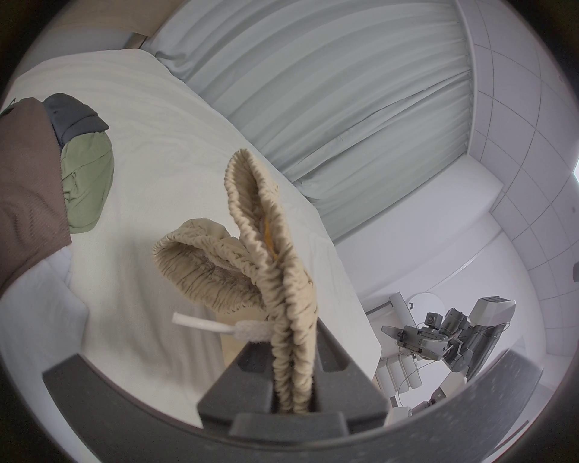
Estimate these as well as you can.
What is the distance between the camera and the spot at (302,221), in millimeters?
909
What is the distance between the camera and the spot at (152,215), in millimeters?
194
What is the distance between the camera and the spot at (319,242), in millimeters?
972
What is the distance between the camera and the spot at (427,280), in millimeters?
1701
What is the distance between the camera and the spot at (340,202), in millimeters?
1701
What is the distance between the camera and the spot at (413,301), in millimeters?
1884
